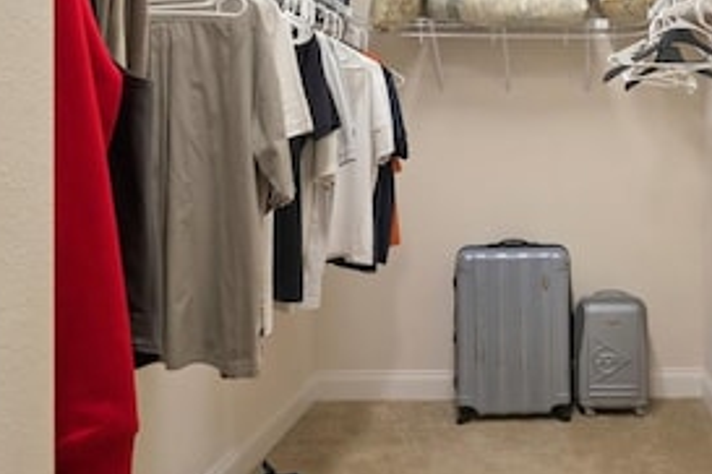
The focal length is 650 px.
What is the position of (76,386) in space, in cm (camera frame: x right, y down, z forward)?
(-33, 19, 102)

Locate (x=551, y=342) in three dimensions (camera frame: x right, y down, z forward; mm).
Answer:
(848, 456, 2740)

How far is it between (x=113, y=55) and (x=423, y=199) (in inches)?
79.5

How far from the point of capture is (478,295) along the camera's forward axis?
283 cm

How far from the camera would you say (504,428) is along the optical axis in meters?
2.74

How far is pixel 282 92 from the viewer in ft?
5.11

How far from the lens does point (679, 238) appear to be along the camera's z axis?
2.78 m

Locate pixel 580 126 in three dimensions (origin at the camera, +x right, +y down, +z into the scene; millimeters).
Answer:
(1038, -513, 2848)

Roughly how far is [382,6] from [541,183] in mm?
1054

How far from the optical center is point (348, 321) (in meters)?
3.26

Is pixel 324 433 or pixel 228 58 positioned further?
pixel 324 433

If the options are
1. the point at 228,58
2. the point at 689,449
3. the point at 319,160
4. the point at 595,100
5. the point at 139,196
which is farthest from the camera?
the point at 595,100

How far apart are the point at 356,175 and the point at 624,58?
967 mm

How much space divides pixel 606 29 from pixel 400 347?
1761 millimetres

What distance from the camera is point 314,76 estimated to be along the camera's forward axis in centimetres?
180

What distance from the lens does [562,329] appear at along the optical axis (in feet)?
8.94

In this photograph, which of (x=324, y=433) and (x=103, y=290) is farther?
(x=324, y=433)

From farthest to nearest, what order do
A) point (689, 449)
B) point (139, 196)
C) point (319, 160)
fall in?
point (689, 449), point (319, 160), point (139, 196)

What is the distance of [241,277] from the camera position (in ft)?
5.06

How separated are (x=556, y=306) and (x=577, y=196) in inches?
21.2

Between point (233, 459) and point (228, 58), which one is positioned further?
point (233, 459)

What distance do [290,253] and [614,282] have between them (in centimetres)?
171

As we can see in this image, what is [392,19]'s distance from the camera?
2.71 metres
